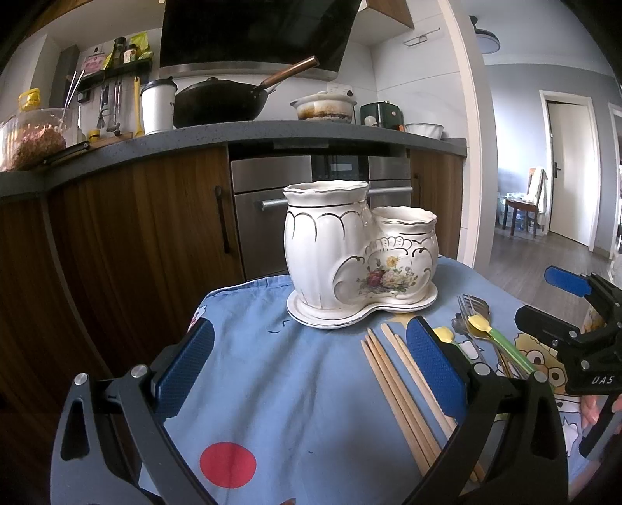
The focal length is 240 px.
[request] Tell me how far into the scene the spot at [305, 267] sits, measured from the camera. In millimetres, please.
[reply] 221
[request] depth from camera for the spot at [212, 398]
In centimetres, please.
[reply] 16.1
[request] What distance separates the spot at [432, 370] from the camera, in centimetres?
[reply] 8.1
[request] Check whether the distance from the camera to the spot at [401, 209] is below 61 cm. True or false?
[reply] True
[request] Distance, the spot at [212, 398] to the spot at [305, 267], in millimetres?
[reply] 145
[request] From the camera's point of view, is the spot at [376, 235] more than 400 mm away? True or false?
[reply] False
